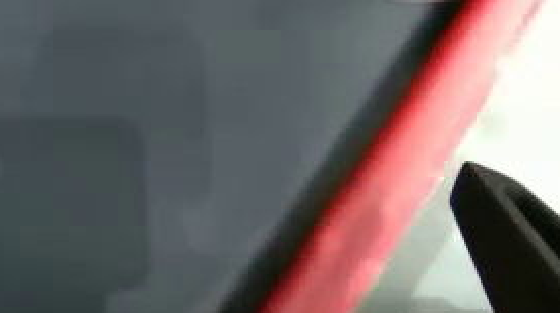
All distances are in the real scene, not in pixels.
| spatial distance the spot at pixel (x=444, y=279) to the spot at pixel (x=131, y=283) | 1.012 m. |
| sensor-to-spot at pixel (x=82, y=181) distance | 0.167 m. |
| the spot at pixel (x=280, y=163) depth value | 0.175 m. |
| the spot at pixel (x=444, y=279) or the spot at pixel (x=220, y=92) farther away | The spot at pixel (x=444, y=279). |
